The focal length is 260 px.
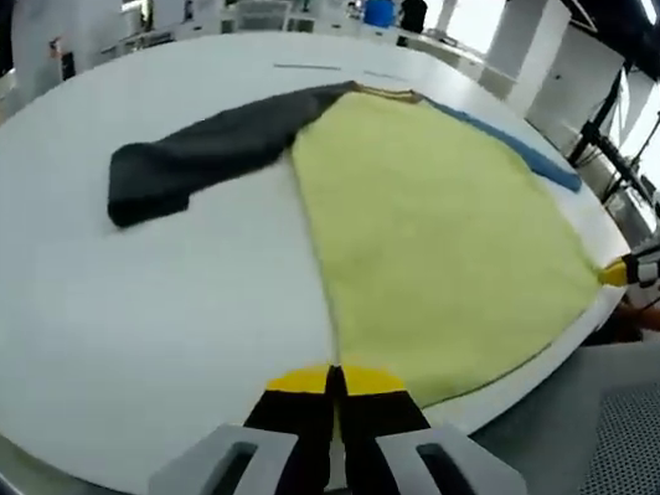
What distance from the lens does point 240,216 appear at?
17.8cm

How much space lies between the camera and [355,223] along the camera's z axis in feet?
0.614

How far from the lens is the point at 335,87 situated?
0.350 meters

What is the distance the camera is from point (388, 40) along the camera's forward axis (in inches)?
73.26

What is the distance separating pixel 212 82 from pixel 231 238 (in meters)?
0.343

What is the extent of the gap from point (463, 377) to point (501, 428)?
5.2cm

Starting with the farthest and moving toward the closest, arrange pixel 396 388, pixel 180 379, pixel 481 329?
pixel 481 329, pixel 180 379, pixel 396 388

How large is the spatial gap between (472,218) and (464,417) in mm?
169

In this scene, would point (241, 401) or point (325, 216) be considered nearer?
point (241, 401)

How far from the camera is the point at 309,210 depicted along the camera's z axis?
0.189 meters

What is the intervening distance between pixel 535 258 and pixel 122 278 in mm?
348

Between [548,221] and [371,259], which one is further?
[548,221]

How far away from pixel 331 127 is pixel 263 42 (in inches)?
23.31

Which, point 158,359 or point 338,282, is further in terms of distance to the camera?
point 338,282

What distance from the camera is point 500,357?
140 mm

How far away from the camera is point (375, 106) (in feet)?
1.053

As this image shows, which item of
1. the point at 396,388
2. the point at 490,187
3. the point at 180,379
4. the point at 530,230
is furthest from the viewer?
the point at 490,187

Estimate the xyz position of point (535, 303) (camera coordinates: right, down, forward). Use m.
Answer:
(0.176, 0.047, 0.171)

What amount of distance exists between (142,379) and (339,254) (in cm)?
14.4

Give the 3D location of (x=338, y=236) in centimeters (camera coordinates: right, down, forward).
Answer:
(0.5, -0.8, 17.9)

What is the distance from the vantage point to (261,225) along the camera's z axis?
0.578 ft

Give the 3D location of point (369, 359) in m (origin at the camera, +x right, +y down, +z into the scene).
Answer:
(0.021, 0.060, 0.132)

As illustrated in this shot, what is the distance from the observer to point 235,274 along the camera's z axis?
15.1cm
